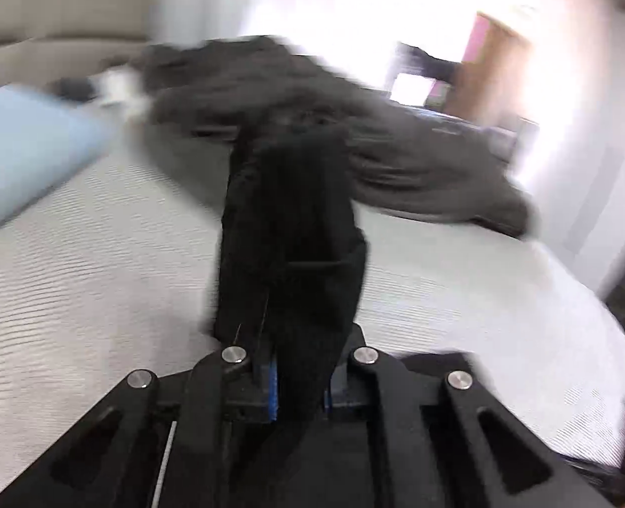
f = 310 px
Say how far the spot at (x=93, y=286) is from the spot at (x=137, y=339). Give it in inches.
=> They're about 4 in apart.
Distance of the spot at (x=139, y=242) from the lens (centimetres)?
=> Looks like 41 cm.
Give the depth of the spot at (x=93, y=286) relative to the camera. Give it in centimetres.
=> 31 cm from the camera.
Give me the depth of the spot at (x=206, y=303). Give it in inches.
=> Depth: 15 in.
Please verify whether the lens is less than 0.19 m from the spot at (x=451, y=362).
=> No.
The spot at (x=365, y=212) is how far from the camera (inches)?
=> That's 29 in.
